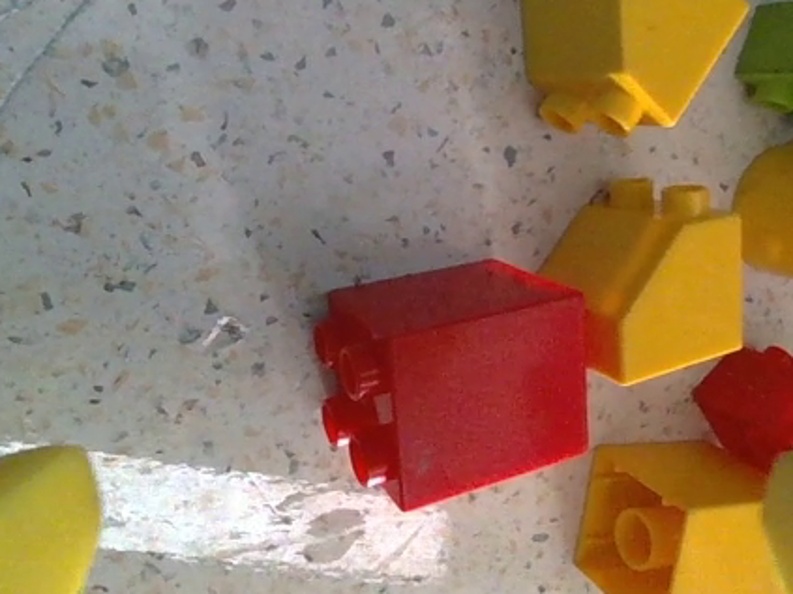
**Which direction in the image, down or up, should the yellow brick at pixel (657, 276) be moved toward the yellow block at pixel (632, 12)?**
Up

**Please indicate whether the yellow brick at pixel (657, 276) is to the right or left of the gripper jaws in the image.**
Right

**Which way do we move the yellow block at pixel (632, 12) to line it up with the gripper, right or left in the photo?**
Left

**Assess: does a 1 inch forward motion of the gripper leave the fingertips short of the yellow brick at pixel (657, 276)? (Y/N)**
Y

